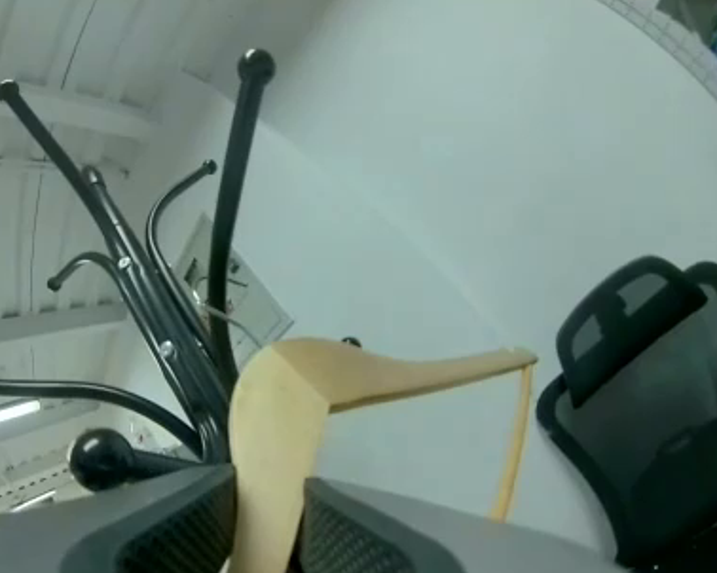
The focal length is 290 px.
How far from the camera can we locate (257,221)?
36.50 inches

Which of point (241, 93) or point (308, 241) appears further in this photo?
point (308, 241)

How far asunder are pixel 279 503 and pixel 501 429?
753mm

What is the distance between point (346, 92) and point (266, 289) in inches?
27.71

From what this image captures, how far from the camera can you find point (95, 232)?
1.307 m

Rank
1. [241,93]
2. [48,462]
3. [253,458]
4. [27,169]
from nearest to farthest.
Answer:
[253,458] < [241,93] < [27,169] < [48,462]

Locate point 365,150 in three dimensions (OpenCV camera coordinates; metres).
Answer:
(0.033, -0.395, 0.831)

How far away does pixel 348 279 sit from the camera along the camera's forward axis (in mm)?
826

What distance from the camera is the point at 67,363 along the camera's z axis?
66.64 inches

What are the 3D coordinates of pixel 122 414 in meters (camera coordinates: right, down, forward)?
(-2.251, 1.256, 1.979)

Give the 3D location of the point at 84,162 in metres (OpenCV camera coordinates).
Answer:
(-1.350, -0.724, 1.001)

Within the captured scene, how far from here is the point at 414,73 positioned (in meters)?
0.832

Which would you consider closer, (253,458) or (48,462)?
(253,458)

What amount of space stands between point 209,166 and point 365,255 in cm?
51.1

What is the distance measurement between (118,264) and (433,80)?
0.969 m

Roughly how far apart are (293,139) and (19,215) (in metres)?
1.507

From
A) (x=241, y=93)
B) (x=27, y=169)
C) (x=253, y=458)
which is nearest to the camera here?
(x=253, y=458)

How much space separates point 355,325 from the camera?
821 mm

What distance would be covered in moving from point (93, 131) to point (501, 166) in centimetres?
171.1

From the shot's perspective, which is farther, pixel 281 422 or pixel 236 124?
pixel 236 124

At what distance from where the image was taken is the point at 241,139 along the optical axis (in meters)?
0.147

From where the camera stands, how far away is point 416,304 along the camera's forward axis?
766 millimetres

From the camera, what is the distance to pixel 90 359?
1.932 m
